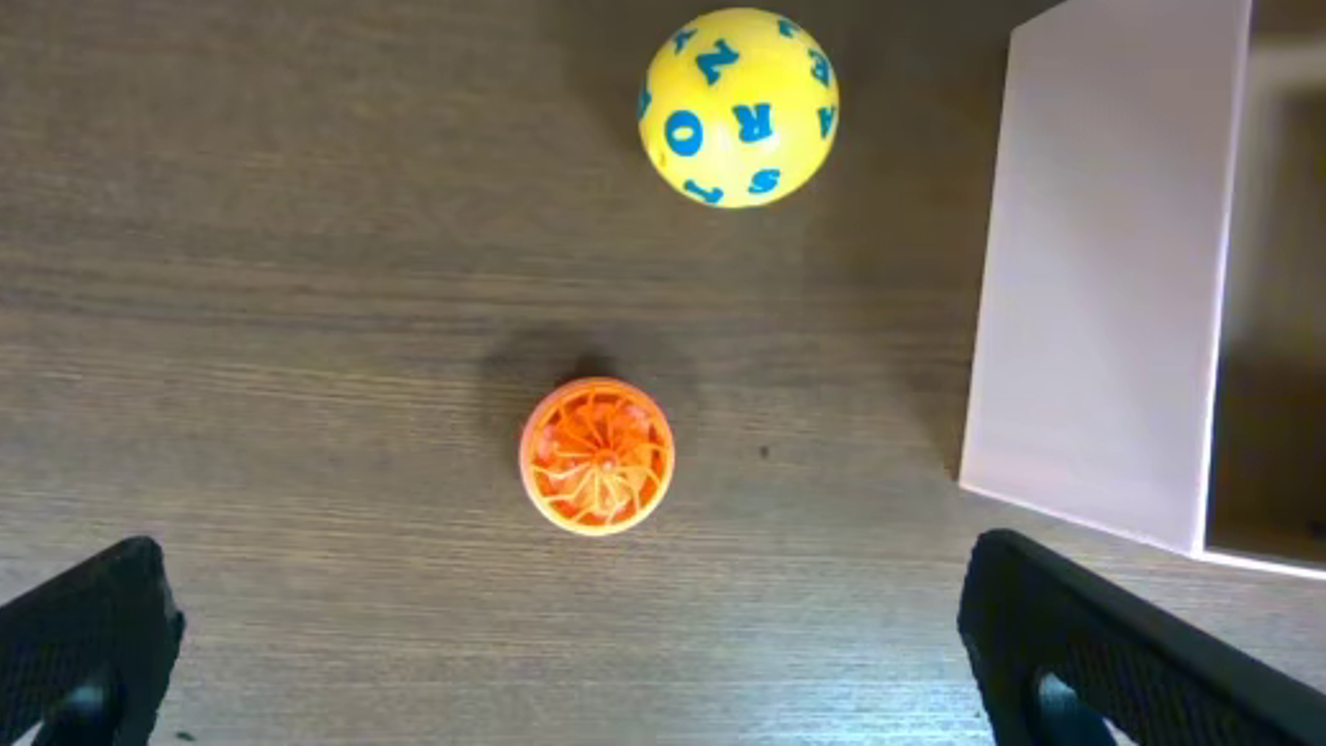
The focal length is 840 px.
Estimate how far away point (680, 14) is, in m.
0.318
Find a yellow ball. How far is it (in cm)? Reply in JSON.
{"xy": [737, 103], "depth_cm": 25.2}
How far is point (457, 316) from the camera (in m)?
0.298
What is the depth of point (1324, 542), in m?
0.305
